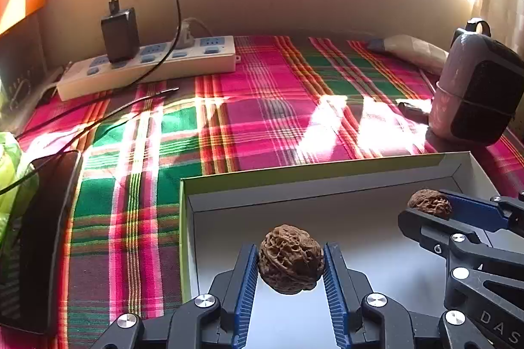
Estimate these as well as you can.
| grip width for the rounder walnut located at (290, 258) | 3 cm |
| 3D dist the rounder walnut located at (290, 258) to the power strip located at (212, 55) | 27 cm |
